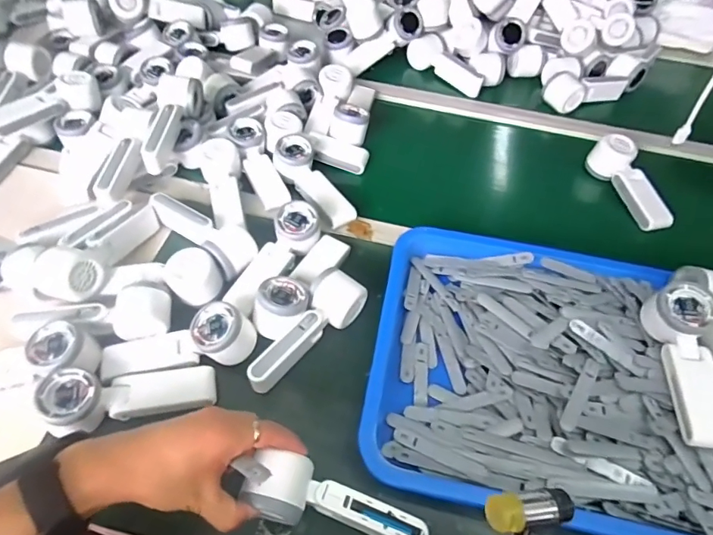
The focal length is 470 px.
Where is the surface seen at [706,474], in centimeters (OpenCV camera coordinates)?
(33.6, 20.0, 46.4)

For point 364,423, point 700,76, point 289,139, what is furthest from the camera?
point 700,76

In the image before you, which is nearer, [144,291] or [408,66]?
[144,291]

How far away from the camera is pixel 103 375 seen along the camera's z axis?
1.630 ft

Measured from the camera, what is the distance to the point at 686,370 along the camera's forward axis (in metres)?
0.49

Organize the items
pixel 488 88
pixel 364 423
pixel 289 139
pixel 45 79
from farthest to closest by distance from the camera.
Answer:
1. pixel 488 88
2. pixel 45 79
3. pixel 289 139
4. pixel 364 423

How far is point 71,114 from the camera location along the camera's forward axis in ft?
2.35

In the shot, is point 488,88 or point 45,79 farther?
point 488,88

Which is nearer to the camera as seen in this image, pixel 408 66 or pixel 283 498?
pixel 283 498

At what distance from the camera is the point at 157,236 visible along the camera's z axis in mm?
635

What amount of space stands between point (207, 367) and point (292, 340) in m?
0.10

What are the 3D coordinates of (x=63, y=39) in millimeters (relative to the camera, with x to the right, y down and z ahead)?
(-531, -412, 821)

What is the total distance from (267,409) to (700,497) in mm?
428

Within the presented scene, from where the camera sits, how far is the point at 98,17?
822 mm

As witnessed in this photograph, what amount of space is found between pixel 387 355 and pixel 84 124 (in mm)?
590

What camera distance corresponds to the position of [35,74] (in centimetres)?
77.2

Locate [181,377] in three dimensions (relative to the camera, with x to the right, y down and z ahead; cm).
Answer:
(-19.0, 11.9, 49.7)

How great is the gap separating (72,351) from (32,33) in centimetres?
76.9

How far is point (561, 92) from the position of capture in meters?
0.89

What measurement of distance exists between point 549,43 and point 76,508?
1.06 meters

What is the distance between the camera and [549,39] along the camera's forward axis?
946mm

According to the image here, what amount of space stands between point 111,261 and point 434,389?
1.384 ft

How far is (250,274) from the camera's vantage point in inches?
22.53
